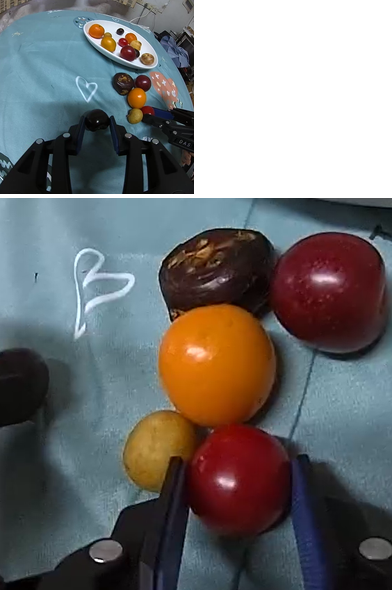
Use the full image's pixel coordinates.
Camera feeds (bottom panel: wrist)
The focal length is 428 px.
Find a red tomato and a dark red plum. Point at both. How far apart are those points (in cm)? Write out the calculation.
Red tomato: pixel (237, 479), depth ~ 11.0 cm
Dark red plum: pixel (328, 291), depth ~ 12.2 cm
Gap across the image ~ 5.8 cm
Depth gap = 12.2 - 11.0 = 1.2 cm
Straight-line distance = sqrt(gap across the image**2 + depth gap**2) = sqrt(5.8**2 + 1.2**2) = 5.9 cm
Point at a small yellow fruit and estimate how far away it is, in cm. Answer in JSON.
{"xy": [158, 448], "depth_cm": 12.7}
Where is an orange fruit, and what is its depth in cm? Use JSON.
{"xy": [216, 364], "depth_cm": 12.4}
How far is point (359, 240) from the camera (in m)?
0.126
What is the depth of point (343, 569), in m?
0.075
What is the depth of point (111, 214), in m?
0.228
